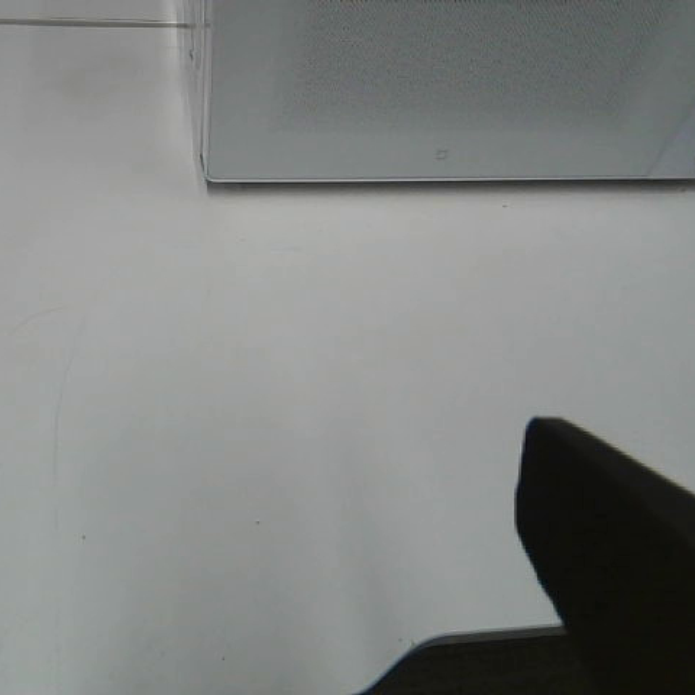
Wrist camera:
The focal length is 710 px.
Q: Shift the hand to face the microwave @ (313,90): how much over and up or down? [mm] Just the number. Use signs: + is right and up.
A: 50, 44
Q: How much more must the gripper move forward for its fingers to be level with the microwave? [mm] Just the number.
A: 388
